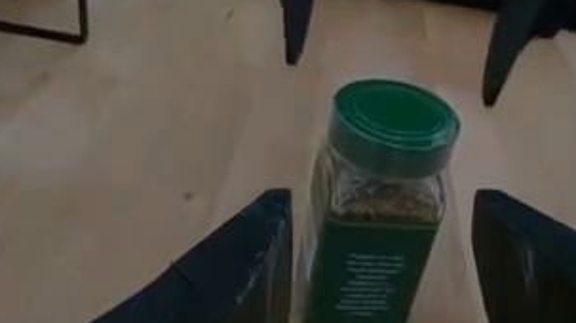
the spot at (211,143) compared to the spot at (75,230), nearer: The spot at (75,230).
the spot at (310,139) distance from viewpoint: 37.5 cm.
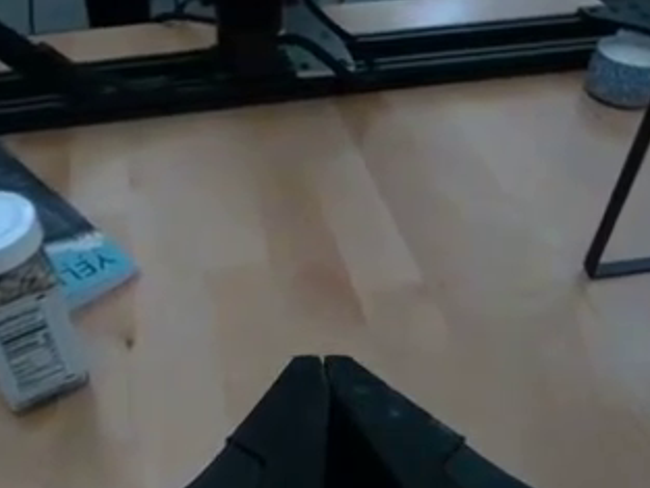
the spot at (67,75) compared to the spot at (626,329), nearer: The spot at (626,329).
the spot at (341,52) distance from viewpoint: 57.9 cm.
